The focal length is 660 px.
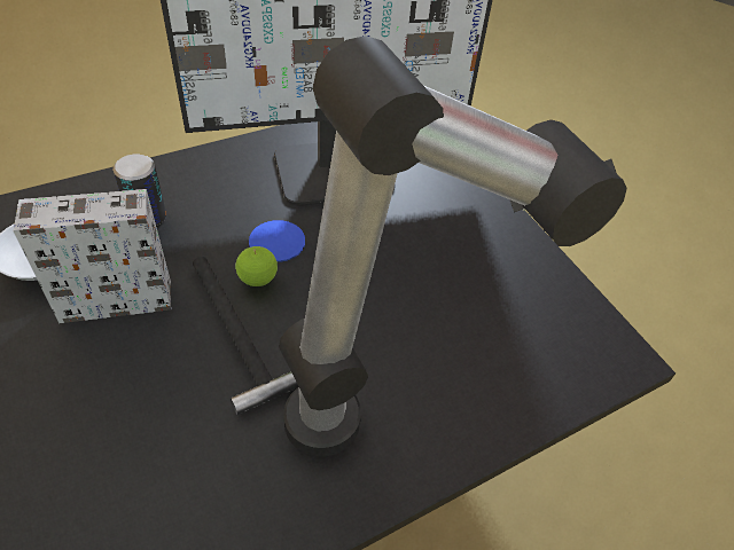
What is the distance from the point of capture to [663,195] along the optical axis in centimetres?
237.4

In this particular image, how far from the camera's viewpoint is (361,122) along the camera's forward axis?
0.54m

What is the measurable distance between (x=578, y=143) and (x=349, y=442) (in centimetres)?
54.1

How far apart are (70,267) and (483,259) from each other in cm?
67.7

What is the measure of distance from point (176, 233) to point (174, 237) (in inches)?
0.44

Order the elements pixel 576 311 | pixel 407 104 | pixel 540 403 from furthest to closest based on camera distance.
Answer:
pixel 576 311 > pixel 540 403 > pixel 407 104

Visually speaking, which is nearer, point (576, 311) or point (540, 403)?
point (540, 403)

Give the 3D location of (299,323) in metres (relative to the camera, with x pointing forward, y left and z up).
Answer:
(0.844, 0.084, -0.061)

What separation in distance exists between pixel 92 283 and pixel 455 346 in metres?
0.57

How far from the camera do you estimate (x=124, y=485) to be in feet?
2.97

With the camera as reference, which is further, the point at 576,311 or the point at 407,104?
the point at 576,311

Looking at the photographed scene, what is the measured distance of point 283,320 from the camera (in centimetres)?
109.5

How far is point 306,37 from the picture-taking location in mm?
1100

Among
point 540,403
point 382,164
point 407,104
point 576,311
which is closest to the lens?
point 407,104

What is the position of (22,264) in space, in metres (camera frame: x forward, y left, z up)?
(1.138, 0.570, 0.018)

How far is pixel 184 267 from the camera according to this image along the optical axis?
1.16m

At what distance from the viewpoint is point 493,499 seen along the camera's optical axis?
1.60 meters

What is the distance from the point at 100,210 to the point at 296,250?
0.35 m

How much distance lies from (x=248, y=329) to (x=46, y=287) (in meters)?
0.30

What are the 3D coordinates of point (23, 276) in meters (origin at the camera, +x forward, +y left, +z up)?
(1.079, 0.539, -0.003)

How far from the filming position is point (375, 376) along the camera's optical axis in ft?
3.39

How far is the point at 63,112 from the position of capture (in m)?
2.47
